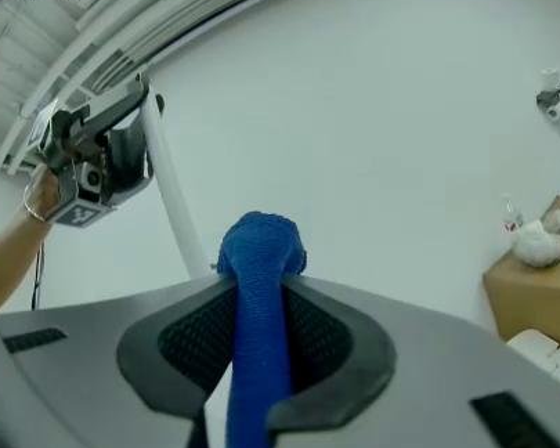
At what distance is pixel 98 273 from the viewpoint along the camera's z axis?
104.3cm

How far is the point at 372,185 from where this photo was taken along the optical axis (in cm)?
75.2

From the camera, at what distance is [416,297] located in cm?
69.3

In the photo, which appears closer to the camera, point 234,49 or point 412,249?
point 412,249

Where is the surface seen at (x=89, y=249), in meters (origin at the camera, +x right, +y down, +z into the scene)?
(-1.224, 0.238, 1.082)

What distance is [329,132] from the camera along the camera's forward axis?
31.57 inches

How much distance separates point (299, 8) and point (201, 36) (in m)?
0.73

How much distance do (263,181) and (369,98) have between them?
60.0cm

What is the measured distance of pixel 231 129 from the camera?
0.91m

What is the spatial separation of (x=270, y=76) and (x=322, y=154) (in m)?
0.52

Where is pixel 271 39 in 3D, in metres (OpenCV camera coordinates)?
(-0.031, -1.053, 0.902)

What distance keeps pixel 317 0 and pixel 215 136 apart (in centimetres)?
115.1

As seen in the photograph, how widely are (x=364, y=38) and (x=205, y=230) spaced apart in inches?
49.88

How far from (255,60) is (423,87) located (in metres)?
0.89

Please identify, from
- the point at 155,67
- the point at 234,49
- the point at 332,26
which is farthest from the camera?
the point at 155,67

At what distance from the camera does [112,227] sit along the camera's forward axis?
103.9 cm

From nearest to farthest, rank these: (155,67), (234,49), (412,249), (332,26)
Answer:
1. (412,249)
2. (332,26)
3. (234,49)
4. (155,67)

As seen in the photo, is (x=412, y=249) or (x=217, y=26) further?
(x=217, y=26)

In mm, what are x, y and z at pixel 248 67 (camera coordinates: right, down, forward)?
(-167, -848, 918)

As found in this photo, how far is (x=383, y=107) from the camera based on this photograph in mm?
753

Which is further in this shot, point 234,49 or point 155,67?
point 155,67

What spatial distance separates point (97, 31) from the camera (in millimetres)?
624

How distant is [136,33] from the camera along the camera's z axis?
773 mm
